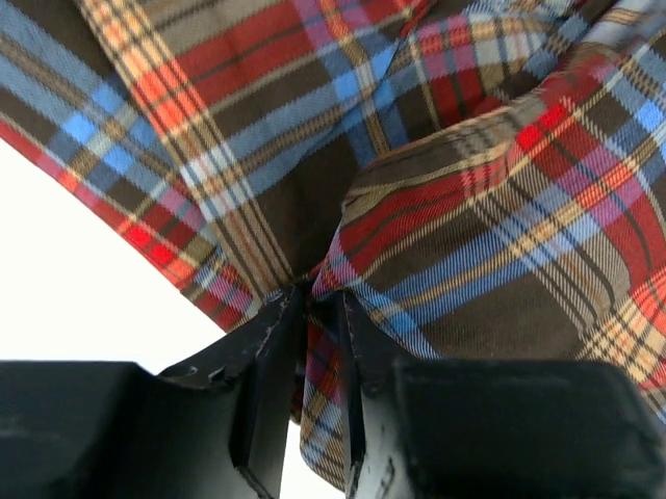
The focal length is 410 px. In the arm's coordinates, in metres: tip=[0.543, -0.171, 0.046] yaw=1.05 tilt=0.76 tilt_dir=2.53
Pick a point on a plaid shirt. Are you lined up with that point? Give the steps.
Plaid shirt: pixel (500, 239)
Where the gripper would land if lowered straight down: (316, 298)
Error right in the image ≈ 0.062 m
Error up in the image ≈ 0.023 m
Image right, in the arm's axes = (cos(yaw), sin(yaw)) = (cos(1.05), sin(1.05)) = (0.498, 0.867)
Image up, in the arm's axes = (-sin(yaw), cos(yaw)) = (-0.867, 0.498)
Move = error right · image right + error up · image up = 0.062 · (0.498, 0.867) + 0.023 · (-0.867, 0.498) = (0.011, 0.065) m
Goal = tip + move = (0.543, -0.171) + (0.011, 0.065) = (0.554, -0.106) m
Length of the move = √(0.011² + 0.065²) = 0.066 m
Lined up (within 0.02 m)? 0.066 ≥ 0.02, so no
